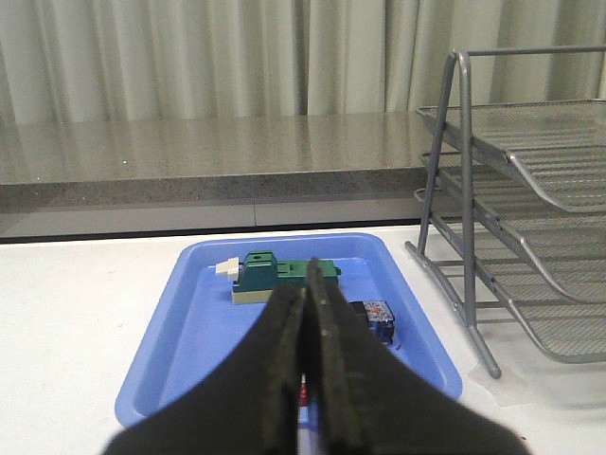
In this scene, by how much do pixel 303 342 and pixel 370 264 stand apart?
1.627 ft

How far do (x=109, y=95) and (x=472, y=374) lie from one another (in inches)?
41.70

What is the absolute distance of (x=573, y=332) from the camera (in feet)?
1.473

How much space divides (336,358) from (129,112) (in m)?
1.173

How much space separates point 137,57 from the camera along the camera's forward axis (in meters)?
1.109

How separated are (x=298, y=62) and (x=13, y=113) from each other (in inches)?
27.16

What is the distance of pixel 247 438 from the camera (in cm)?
6.0

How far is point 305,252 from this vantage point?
63.9 centimetres

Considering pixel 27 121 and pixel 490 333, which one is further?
pixel 27 121

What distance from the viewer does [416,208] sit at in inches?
28.30

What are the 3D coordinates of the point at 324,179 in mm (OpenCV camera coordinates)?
(31, -40, 697)

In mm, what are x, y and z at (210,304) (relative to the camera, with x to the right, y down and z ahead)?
(-106, 112, 529)

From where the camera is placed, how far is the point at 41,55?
3.627 feet

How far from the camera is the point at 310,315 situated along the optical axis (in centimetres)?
10.8

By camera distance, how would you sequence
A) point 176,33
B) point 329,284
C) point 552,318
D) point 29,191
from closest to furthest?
1. point 329,284
2. point 552,318
3. point 29,191
4. point 176,33

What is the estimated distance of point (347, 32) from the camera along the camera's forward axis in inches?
43.88

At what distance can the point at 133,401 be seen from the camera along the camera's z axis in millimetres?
358

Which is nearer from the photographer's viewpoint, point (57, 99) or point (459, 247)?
point (459, 247)

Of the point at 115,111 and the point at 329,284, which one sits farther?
the point at 115,111

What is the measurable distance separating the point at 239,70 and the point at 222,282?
2.203ft

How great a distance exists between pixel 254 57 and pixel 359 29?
0.259 m

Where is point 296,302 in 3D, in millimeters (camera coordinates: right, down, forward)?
(-2, 22, 107)

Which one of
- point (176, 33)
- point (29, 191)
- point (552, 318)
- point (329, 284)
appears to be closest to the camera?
point (329, 284)
